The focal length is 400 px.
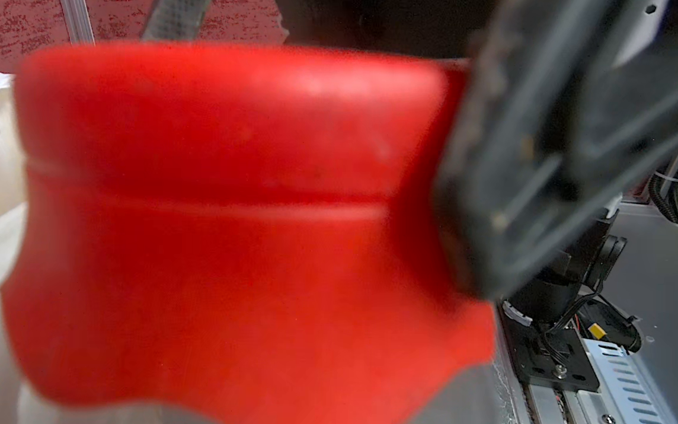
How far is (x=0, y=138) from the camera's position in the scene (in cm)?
23.3

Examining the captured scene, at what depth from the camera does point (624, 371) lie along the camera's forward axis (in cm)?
48.4

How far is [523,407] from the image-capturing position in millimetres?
432

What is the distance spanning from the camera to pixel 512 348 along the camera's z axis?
18.93 inches

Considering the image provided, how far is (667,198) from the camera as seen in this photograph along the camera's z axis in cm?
75.3

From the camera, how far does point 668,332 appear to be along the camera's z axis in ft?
1.77

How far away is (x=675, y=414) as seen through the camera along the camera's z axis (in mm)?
447

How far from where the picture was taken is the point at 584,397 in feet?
1.48

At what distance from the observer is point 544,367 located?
18.35 inches
